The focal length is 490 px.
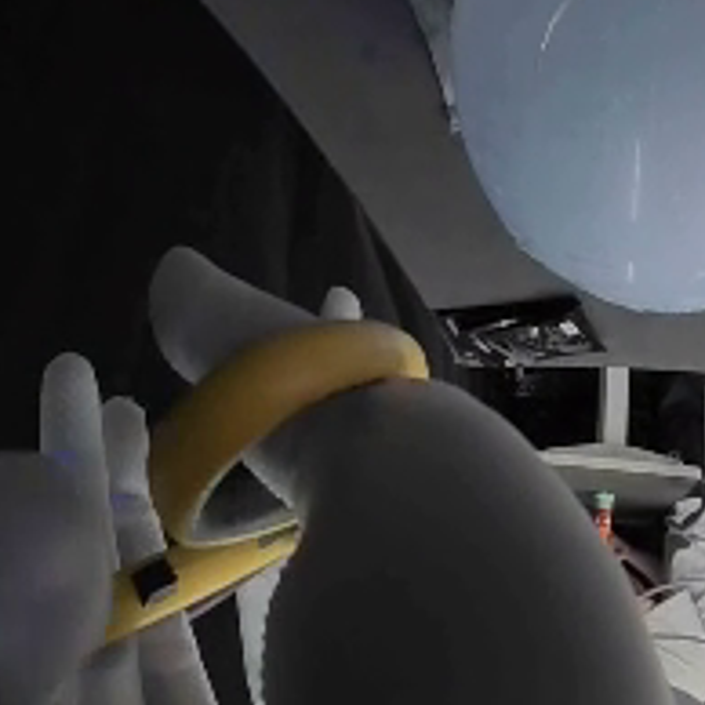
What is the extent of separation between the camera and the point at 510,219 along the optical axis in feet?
0.73

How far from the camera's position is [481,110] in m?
0.20

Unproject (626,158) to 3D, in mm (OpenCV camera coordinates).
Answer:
(96, -57, 161)

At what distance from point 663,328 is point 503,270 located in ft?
0.75

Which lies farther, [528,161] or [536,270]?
[536,270]

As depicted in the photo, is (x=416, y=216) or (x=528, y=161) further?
(x=416, y=216)

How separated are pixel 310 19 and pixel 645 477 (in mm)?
1570

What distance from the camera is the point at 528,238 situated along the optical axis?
21.8cm

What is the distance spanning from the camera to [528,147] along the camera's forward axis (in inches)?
7.43

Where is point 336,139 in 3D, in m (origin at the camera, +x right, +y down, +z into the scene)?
(-0.010, -0.147, 0.420)

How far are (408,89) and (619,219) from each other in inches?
9.16

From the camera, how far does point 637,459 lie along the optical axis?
1.45 meters

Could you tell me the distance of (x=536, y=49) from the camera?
16.9cm

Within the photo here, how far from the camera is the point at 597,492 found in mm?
1749

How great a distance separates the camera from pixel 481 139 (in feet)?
0.68

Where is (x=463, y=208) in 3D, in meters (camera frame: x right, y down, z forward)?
(0.110, -0.114, 0.486)

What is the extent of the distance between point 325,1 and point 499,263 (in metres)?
0.33

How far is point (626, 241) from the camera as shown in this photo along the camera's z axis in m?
0.18

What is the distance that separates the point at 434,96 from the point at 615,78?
0.24 metres
